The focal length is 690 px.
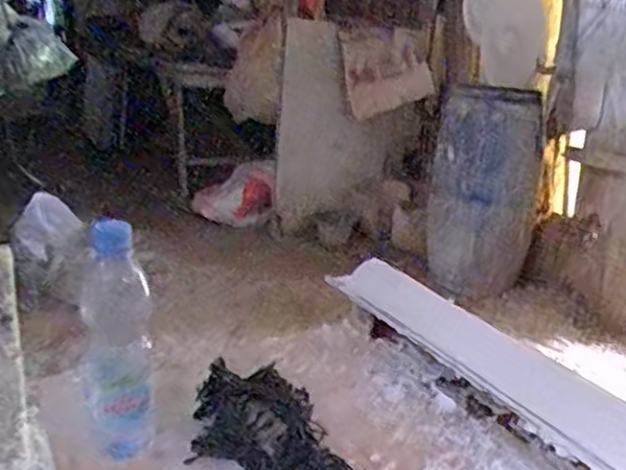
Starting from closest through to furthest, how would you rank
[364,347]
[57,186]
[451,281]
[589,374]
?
[364,347]
[589,374]
[57,186]
[451,281]

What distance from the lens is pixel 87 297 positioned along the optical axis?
668 mm

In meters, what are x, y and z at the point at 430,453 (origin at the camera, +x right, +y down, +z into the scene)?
(0.125, 0.232, 0.726)

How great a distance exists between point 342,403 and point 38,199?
2190mm

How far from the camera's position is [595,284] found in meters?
2.72

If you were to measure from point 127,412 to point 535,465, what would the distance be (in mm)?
418

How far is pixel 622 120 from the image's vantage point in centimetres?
267.9

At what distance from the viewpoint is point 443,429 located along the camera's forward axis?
0.77 metres

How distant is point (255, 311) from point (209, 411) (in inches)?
64.55

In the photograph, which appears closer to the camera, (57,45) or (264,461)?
(264,461)

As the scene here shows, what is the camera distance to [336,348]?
0.93m

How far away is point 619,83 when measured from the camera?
8.767 feet

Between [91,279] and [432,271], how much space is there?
2.41m

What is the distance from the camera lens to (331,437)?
71.5 cm

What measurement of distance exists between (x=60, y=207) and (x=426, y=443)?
2381mm

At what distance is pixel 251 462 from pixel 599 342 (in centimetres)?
225.0

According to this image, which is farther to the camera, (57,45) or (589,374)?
(589,374)

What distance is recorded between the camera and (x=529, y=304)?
2832 mm

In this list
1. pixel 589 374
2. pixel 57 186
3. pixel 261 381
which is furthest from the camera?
pixel 57 186

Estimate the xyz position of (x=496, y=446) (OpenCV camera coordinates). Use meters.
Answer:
(0.199, 0.229, 0.738)

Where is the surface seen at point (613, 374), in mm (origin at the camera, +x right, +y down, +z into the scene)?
(1044, 486, 2348)

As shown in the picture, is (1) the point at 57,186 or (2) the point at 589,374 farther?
(1) the point at 57,186

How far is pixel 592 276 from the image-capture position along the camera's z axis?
108.26 inches
